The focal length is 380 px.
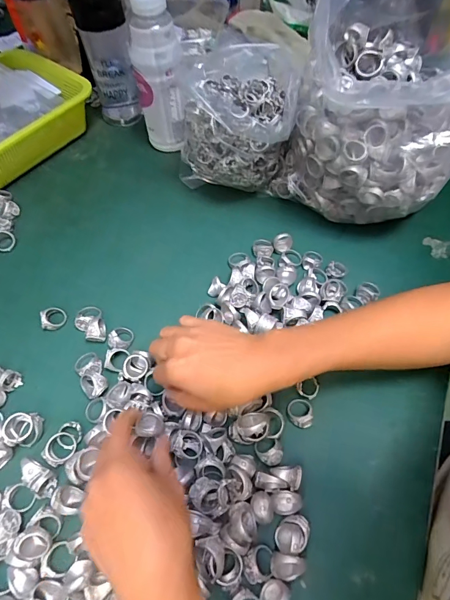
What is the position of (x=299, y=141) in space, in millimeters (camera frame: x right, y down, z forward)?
(86, -184, 434)

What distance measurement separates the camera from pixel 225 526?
310mm

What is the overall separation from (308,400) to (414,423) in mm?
102

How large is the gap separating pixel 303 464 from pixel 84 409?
0.22 metres

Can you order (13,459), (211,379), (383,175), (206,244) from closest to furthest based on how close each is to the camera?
(211,379) → (13,459) → (383,175) → (206,244)

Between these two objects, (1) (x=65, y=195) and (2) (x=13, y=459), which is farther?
(1) (x=65, y=195)

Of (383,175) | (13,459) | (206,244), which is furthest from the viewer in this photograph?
(206,244)

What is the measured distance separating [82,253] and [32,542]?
0.32 m

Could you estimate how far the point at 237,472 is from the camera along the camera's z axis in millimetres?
325

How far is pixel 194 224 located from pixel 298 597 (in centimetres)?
41.0

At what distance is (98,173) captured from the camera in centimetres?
56.4

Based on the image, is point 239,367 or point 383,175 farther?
point 383,175

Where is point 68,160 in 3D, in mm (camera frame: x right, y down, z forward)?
(-238, -213, 571)

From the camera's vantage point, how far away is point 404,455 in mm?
350

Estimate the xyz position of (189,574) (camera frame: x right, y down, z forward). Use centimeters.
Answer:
(-2.2, 16.6, 22.8)

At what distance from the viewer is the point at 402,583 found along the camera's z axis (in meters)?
0.30

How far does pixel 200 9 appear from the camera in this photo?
695 millimetres

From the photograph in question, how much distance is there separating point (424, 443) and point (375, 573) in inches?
4.72

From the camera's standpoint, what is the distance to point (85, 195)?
53.8cm

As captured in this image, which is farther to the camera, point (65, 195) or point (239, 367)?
point (65, 195)

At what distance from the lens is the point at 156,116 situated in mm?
531

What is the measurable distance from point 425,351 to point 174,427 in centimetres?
23.2

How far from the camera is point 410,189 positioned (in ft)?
1.32
